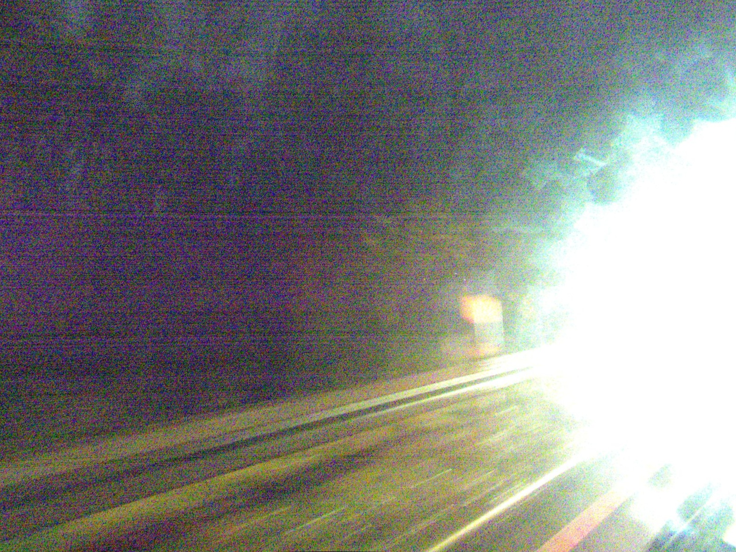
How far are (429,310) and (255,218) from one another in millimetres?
3550

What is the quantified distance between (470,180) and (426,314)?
4681 cm

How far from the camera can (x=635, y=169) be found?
41.8 meters

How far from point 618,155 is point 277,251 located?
35.1 meters

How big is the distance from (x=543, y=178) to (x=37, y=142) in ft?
154

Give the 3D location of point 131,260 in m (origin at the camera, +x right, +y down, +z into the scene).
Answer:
(-3.64, -0.23, 6.78)

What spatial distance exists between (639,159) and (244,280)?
4371 centimetres

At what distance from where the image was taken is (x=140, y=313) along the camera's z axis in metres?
6.11

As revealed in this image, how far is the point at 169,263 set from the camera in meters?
6.01

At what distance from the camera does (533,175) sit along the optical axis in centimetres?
4785

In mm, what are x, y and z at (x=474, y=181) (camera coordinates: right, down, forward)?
(11837, -10211, 52505)

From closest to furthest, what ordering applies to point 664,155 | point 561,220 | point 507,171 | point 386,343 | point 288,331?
point 288,331 → point 386,343 → point 561,220 → point 664,155 → point 507,171

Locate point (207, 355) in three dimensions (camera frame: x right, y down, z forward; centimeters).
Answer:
(-678, 323, 1885)

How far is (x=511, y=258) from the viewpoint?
38.3 feet

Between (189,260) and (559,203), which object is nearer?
(189,260)

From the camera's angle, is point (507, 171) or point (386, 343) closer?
point (386, 343)

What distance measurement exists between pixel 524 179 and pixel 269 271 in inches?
1759

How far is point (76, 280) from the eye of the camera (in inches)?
207

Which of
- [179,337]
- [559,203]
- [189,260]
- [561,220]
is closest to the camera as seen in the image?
[179,337]

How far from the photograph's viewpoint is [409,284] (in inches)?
354

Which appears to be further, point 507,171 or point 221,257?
point 507,171

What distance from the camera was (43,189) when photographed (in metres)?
6.95

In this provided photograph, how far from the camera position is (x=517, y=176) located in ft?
162
